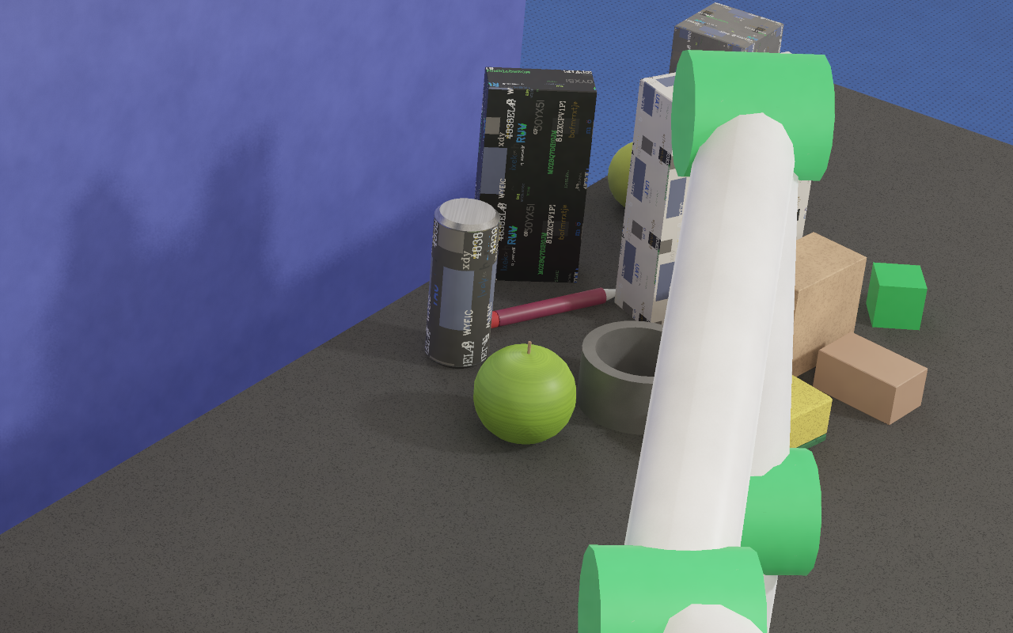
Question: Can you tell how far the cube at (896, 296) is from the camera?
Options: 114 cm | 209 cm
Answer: 209 cm

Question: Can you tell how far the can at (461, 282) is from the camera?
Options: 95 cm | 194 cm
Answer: 194 cm

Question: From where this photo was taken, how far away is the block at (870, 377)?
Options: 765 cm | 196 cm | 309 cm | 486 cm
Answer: 196 cm

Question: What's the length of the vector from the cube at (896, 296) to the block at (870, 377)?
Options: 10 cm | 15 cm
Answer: 15 cm

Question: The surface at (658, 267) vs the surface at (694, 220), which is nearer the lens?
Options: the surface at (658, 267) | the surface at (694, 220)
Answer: the surface at (694, 220)

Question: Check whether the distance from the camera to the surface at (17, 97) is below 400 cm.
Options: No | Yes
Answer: Yes

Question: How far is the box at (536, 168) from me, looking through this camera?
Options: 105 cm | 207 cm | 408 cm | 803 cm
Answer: 207 cm

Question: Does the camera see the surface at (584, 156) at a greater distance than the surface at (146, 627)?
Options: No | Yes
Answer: Yes

